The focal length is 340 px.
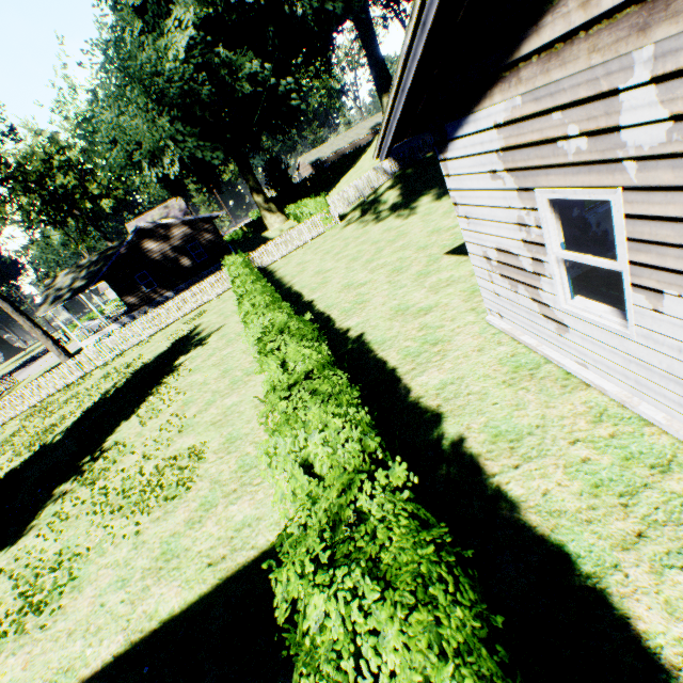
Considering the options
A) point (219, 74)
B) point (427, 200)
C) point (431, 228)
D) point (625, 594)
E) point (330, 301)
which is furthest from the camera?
point (219, 74)

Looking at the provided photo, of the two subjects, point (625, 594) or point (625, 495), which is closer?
point (625, 594)

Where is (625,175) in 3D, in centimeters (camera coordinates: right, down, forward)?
(228, -133, 274)

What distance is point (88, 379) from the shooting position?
67.8ft

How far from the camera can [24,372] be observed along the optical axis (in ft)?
140

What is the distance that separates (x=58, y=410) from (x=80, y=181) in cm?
4233

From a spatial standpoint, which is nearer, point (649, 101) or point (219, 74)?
point (649, 101)

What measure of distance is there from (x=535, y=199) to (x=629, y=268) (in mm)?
1250

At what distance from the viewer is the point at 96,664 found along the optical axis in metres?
4.61

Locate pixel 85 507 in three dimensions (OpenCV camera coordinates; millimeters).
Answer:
(-6140, 3986, 8203)

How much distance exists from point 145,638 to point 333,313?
8.43 m

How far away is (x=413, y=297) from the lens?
926 centimetres

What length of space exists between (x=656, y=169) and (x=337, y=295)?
33.0 feet

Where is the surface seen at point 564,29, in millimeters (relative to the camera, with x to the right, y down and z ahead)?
(1703, -2389, 2613)

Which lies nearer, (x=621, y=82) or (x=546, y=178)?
(x=621, y=82)

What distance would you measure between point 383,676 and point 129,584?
18.5 feet

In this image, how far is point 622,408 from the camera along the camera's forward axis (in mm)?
4137

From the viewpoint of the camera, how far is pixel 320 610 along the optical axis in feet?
6.81

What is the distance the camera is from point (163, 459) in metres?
8.30

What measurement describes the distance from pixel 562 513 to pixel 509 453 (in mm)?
903

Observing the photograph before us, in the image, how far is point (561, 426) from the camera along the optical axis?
430cm

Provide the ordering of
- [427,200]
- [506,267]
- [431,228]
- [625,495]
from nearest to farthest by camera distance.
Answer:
[625,495] < [506,267] < [431,228] < [427,200]

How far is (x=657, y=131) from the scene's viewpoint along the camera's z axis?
2.38m
